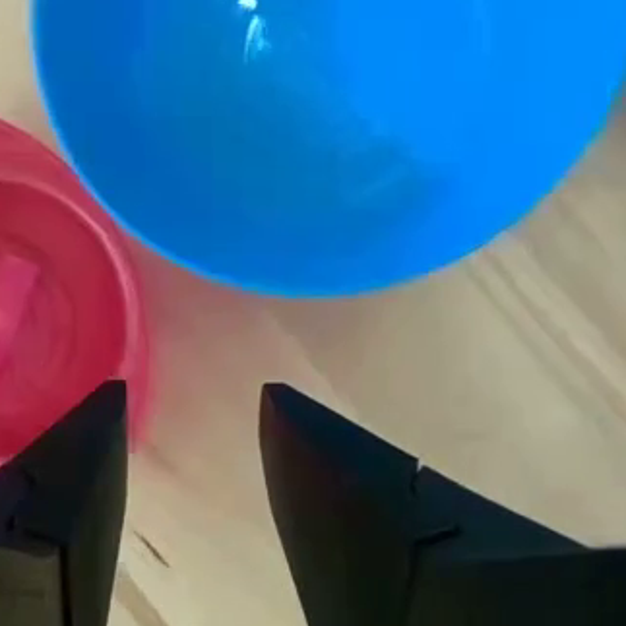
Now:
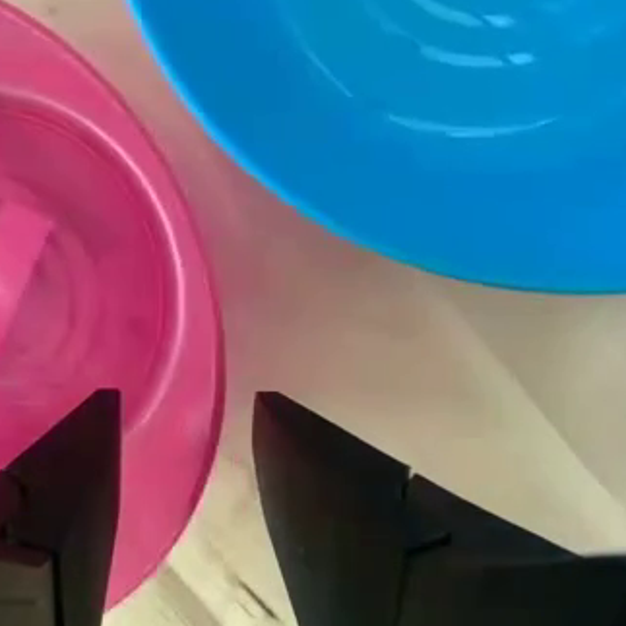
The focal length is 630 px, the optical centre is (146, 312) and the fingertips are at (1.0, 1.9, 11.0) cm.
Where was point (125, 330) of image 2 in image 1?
[91, 345]
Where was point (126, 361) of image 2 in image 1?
[93, 369]
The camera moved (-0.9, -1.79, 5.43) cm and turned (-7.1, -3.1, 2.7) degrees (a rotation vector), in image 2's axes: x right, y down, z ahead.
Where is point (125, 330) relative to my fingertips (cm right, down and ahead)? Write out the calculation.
Match in image 1: (91, 345)
Lens distortion: small
Corrected for the turn = (91, 345) rotated by (7.1, 3.1, -2.7) degrees = (125, 269)
Parallax in y = 269 - 330 = -61 px
Pixels from centre = 269 - 312 = -43 px
Depth = (focal length · move down - pixels from centre · move ahead) / parallax = (630 · (-1.79) - (-43) · 5.43) / (-61) = (-1127.7 - (-233.49)) / (-61) = -894.21 / (-61) = 14.7 cm
Right of the camera = (x - centre x) · depth / focal length = (125 - 146) · 14.7 / 630 = -0.5 cm
Down from the camera = (y - centre y) · depth / focal length = (330 - 312) · 14.7 / 630 = 0.4 cm
Offset = (right, down, depth) - fingertips = (-0.5, 0.4, 14.7) - (1.0, 1.9, 11.0) = (-1.5, -1.5, 3.7) cm
Would closing now pinch that exact spot? no
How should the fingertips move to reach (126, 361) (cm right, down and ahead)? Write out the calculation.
Match in image 1: (93, 369)
Lens distortion: small
Corrected for the turn = (93, 369) rotated by (7.1, 3.1, -2.7) degrees = (128, 292)
Parallax in y = 292 - 361 = -69 px
Pixels from centre = 292 - 312 = -20 px
Depth = (focal length · move down - pixels from centre · move ahead) / parallax = (630 · (-1.79) - (-20) · 5.43) / (-69) = (-1127.7 - (-108.6)) / (-69) = -1019.1 / (-69) = 14.8 cm
Right of the camera = (x - centre x) · depth / focal length = (126 - 146) · 14.8 / 630 = -0.5 cm
Down from the camera = (y - centre y) · depth / focal length = (361 - 312) · 14.8 / 630 = 1.2 cm
Offset = (right, down, depth) - fingertips = (-0.5, 1.2, 14.8) - (1.0, 1.9, 11.0) = (-1.5, -0.7, 3.8) cm
Would closing now pinch that exact spot? no
